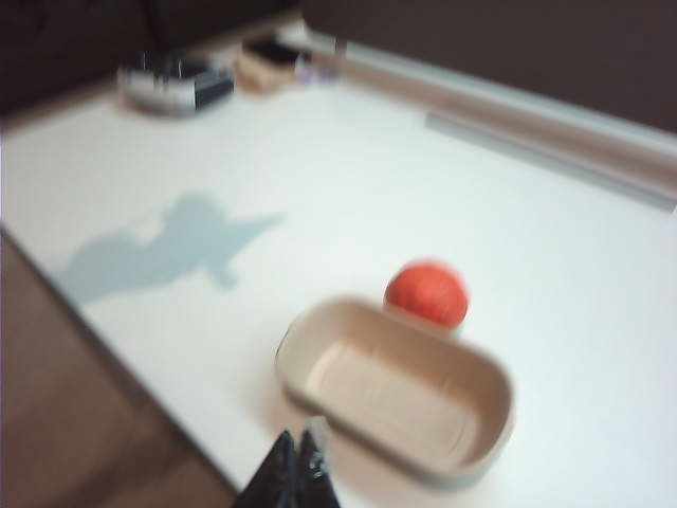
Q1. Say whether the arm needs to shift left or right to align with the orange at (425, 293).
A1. It's right for the orange at (425, 293).

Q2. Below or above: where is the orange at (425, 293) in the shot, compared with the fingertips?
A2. In the shot, the orange at (425, 293) is above the fingertips.

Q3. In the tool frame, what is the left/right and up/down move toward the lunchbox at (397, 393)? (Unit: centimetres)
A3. Go 5.0 centimetres to the right and 24.1 centimetres down.

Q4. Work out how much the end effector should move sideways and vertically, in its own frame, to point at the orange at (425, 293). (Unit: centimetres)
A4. To center the orange at (425, 293) on the tool axis, the gripper moves 7.4 centimetres to the right and 16.8 centimetres down.

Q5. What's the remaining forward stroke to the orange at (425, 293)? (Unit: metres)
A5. Still 0.278 metres.

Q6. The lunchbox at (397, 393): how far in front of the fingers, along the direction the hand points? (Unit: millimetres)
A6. 231 millimetres forward.

